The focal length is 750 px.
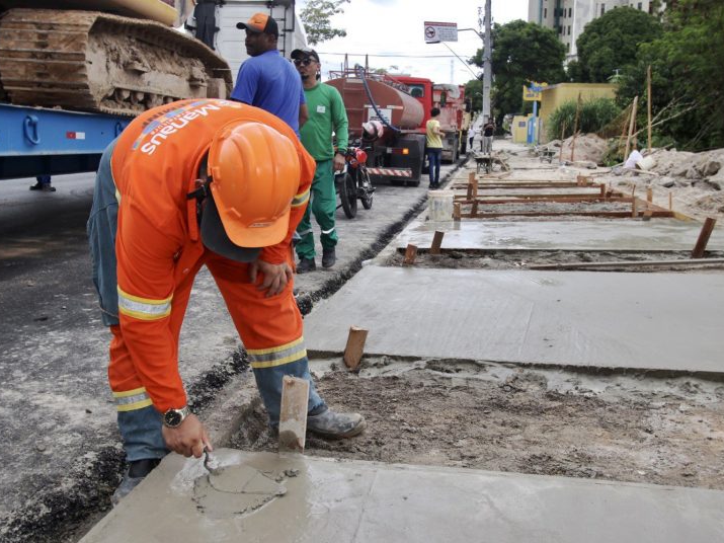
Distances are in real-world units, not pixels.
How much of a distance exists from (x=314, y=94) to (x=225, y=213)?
15.5 feet

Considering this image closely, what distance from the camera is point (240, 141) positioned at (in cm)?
220

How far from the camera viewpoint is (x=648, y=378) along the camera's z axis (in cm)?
372

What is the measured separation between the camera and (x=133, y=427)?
267 cm

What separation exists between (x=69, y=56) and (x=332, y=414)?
15.6ft

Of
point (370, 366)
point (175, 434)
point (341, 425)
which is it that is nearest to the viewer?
point (175, 434)

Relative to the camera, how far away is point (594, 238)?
7.87 meters

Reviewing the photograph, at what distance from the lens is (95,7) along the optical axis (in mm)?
7395

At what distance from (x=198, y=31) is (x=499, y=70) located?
2230 inches

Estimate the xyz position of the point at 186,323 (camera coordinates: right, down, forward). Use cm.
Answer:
(-112, 33, 481)

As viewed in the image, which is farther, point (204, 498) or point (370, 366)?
point (370, 366)

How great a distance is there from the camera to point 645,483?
2604 mm

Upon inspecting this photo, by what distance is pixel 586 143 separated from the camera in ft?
98.5

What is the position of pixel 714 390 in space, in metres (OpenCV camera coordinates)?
(1.69, 0.57, 3.59)

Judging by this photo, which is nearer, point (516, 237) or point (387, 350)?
point (387, 350)

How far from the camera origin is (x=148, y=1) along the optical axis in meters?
7.92

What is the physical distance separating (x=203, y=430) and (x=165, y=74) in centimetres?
694

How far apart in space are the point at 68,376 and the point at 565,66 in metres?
73.1

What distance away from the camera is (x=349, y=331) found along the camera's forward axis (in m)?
4.08

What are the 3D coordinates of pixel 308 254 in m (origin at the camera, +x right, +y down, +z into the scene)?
(-0.46, -0.14, 6.49)

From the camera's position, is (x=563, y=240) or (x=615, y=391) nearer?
(x=615, y=391)

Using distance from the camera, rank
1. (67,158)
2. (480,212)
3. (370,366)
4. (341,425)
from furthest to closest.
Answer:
(480,212) > (67,158) > (370,366) > (341,425)

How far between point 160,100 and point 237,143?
699 centimetres
